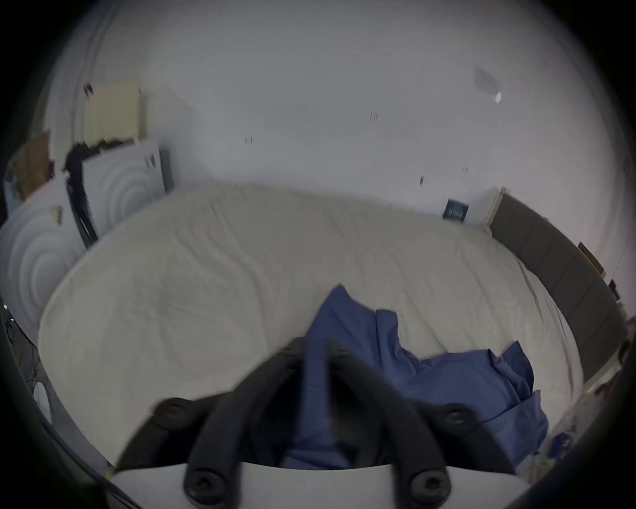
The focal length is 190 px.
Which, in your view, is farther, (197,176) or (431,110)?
(197,176)

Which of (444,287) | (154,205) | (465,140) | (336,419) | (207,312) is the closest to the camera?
(336,419)

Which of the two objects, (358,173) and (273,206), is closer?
(273,206)

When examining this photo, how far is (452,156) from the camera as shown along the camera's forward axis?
2.586 ft

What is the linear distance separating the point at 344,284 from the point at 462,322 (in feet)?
1.019

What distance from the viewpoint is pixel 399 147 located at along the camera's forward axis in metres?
0.820

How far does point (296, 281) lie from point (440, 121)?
1072 mm

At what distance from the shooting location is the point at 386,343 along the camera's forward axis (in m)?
0.288

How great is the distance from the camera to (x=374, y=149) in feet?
2.777

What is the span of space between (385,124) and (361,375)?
1042 mm

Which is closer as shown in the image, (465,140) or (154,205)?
(154,205)

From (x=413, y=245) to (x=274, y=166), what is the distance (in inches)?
31.54

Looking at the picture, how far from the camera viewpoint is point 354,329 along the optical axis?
30.6 cm

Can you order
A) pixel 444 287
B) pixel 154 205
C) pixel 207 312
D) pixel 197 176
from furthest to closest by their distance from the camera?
pixel 197 176 → pixel 154 205 → pixel 444 287 → pixel 207 312

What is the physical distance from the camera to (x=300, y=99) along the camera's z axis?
72.9 centimetres

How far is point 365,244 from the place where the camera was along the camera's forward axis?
22.67 inches

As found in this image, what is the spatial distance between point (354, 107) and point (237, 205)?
2.383ft

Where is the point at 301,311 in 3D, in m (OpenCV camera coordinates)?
(-0.031, 0.106, 0.345)

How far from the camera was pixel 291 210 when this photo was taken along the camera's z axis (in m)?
0.714

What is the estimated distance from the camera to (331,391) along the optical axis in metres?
0.072

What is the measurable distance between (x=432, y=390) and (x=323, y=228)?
0.544 metres

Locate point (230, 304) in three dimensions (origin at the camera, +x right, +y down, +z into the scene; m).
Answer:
(-0.170, 0.094, 0.334)

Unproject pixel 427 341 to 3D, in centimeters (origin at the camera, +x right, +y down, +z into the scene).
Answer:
(21.7, 17.2, 31.1)
